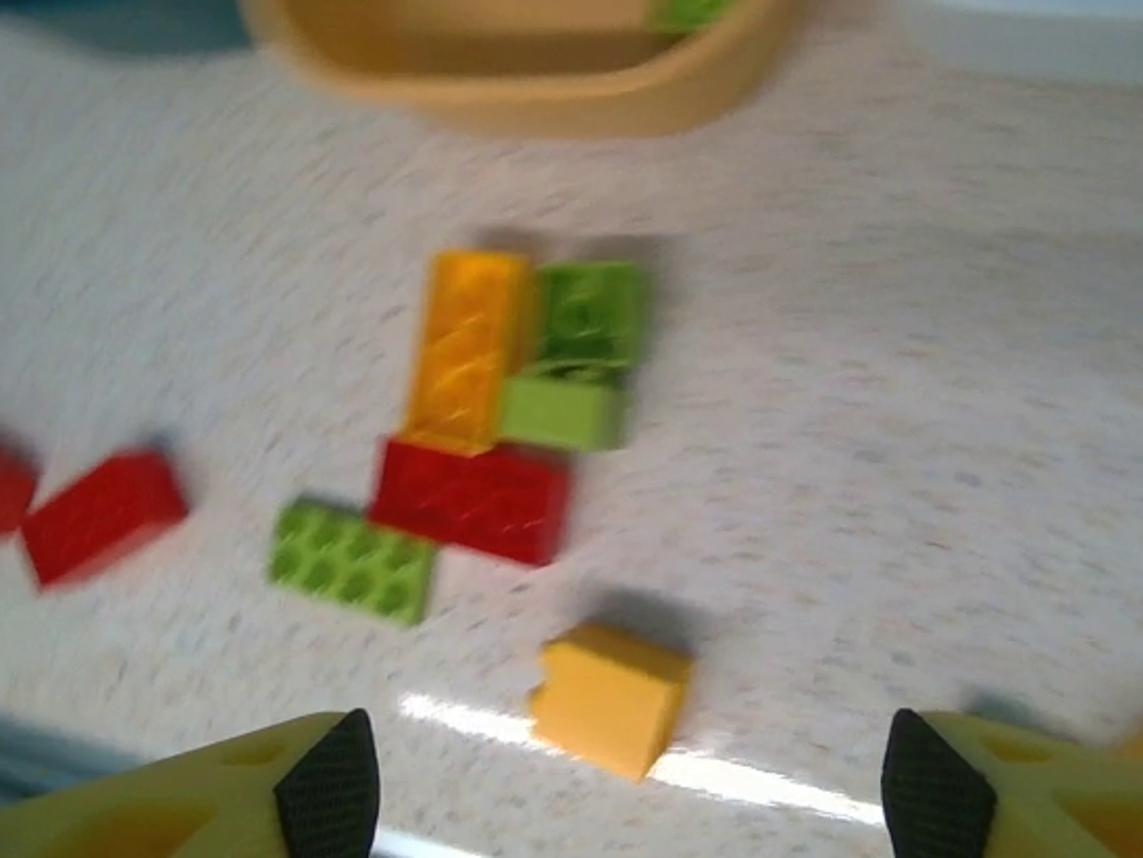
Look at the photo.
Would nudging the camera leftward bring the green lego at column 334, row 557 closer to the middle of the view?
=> yes
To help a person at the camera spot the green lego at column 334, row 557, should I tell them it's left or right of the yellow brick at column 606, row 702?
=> left
